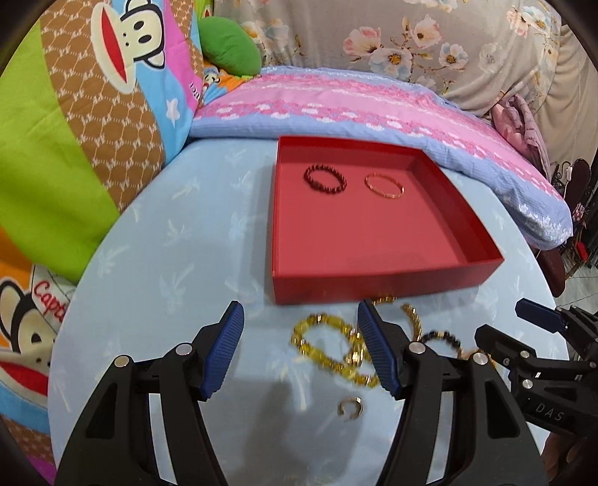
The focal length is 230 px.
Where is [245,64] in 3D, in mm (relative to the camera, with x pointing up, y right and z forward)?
(662, -200, 649)

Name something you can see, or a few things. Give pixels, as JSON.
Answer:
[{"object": "yellow-gold bracelet", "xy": [329, 351]}, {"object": "small ring", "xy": [350, 409]}, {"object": "cartoon monkey quilt", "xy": [93, 111]}]

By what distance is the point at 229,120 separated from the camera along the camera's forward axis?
1.308ft

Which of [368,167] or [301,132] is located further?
[301,132]

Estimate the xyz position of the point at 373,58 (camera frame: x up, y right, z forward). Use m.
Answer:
(0.885, 0.358, 0.802)

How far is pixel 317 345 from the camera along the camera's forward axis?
0.567 ft

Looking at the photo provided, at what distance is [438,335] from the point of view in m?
0.17

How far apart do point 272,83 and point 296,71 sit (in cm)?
27.2

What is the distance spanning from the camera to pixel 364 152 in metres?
0.33

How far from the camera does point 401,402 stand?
138mm

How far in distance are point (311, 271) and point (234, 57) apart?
0.82 meters

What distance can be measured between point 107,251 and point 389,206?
0.37m

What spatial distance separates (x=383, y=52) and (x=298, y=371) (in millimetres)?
1237

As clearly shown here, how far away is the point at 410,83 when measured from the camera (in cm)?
83.4

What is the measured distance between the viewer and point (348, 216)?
10.70 inches

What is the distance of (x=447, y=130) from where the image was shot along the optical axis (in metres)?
0.50

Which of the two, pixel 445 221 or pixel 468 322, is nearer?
pixel 468 322

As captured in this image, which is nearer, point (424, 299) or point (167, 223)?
point (424, 299)
